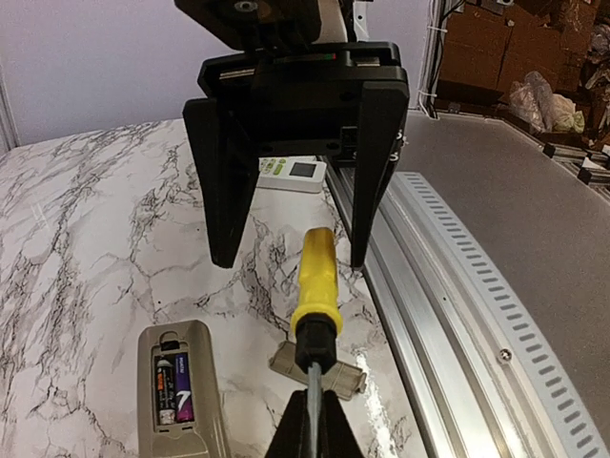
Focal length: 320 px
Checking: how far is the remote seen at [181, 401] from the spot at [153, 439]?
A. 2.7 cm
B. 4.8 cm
A.
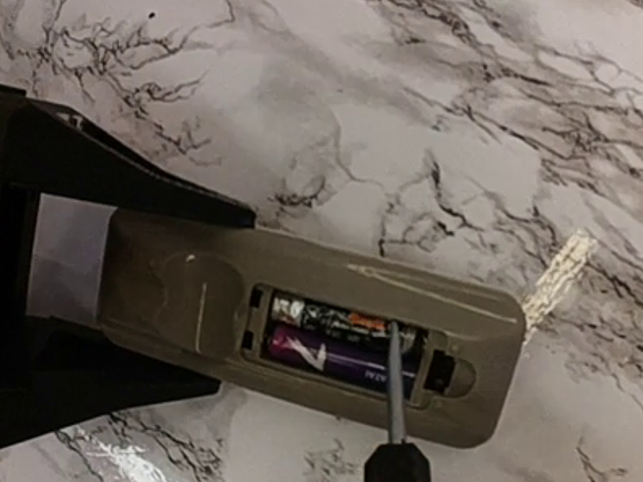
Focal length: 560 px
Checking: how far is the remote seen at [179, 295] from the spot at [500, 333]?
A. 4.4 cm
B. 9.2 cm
B.
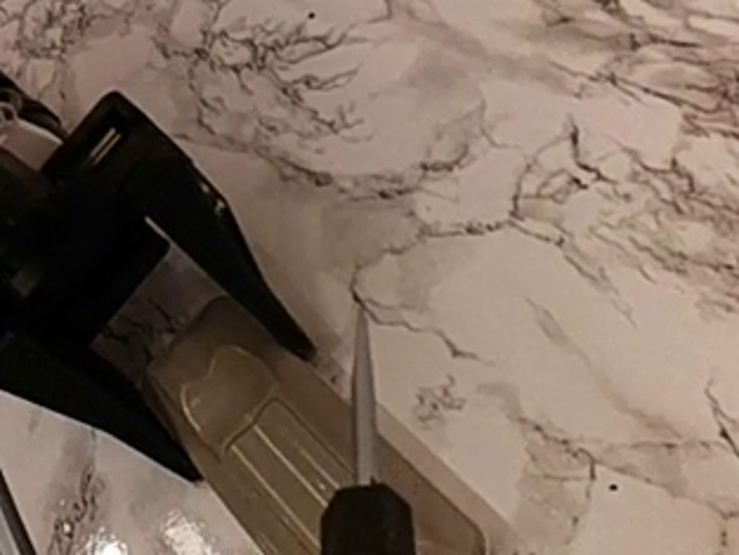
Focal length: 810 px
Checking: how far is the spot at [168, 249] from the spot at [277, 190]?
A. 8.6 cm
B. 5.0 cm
B.
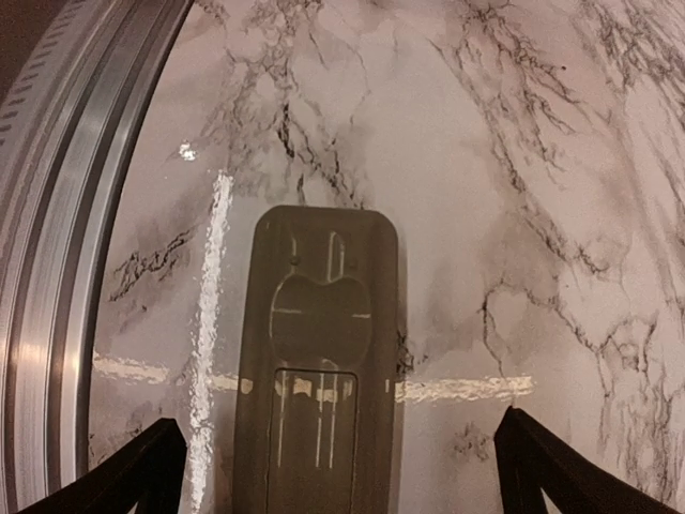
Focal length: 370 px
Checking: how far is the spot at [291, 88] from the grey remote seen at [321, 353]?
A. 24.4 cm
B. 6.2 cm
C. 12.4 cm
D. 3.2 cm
C.
